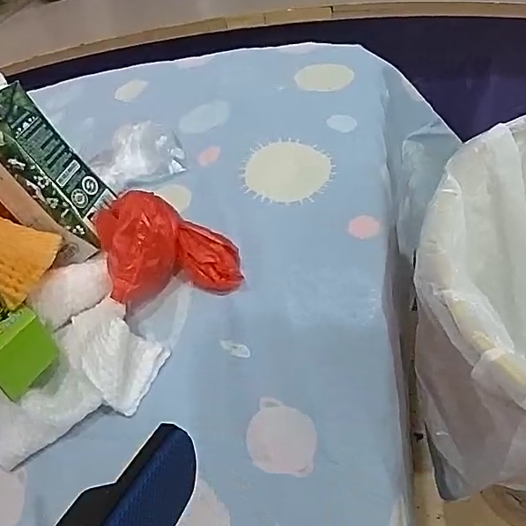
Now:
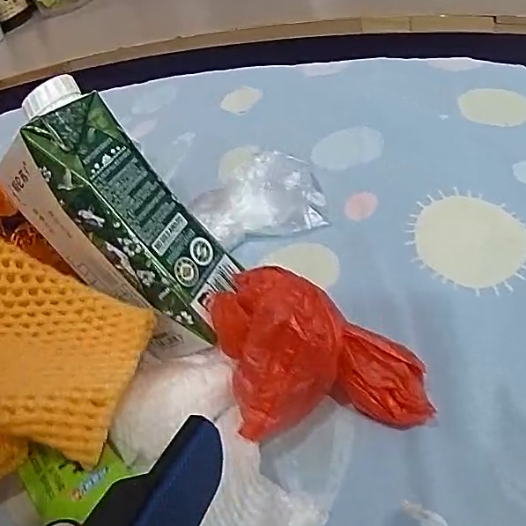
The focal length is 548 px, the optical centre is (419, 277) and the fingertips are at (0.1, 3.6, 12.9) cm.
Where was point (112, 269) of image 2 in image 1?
[30, 199]
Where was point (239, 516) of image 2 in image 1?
[105, 341]
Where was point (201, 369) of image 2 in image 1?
[90, 264]
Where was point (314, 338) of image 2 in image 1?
[157, 228]
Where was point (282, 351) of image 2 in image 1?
[136, 238]
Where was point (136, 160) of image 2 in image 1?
[45, 125]
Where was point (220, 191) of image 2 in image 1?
[109, 152]
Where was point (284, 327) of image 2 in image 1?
[137, 221]
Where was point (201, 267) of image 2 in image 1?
[89, 195]
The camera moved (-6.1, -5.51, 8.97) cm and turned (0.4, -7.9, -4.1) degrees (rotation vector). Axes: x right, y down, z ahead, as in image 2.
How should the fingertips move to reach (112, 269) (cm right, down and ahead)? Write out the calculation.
In image 1: (30, 199)
Lens distortion: too large to triangulate
Depth by eye ≈ 19.4 cm
Right of the camera ≈ -12.3 cm
Down from the camera ≈ -0.3 cm
From the fingertips = (right, down, depth) − fingertips = (-12.3, -0.3, 19.4) − (0.1, 3.6, 12.9) = (-12.4, -3.9, 6.5) cm
Between the fingers? no
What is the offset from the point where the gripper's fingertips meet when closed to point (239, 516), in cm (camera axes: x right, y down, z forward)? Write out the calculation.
In image 1: (105, 341)
Lens distortion: too large to triangulate
Depth by eye ≈ 16.2 cm
Right of the camera ≈ -6.0 cm
Down from the camera ≈ 7.9 cm
From the fingertips = (right, down, depth) − fingertips = (-6.0, 7.9, 16.2) − (0.1, 3.6, 12.9) = (-6.1, 4.3, 3.3) cm
Between the fingers? no
